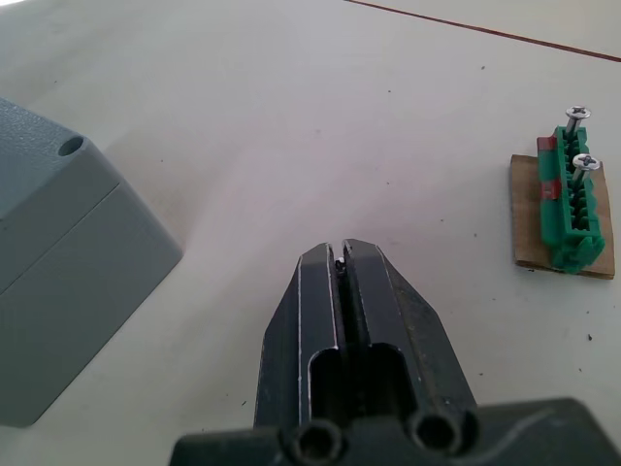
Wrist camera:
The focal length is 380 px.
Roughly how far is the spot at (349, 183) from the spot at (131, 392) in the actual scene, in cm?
Just about 10.2 cm.
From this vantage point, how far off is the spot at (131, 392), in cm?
Maybe 11.3 cm.
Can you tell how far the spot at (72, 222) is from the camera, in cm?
Approximately 9.8 cm.
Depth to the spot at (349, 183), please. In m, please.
Depth: 0.148 m.
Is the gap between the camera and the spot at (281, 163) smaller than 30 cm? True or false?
True
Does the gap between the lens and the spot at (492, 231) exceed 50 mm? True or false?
True
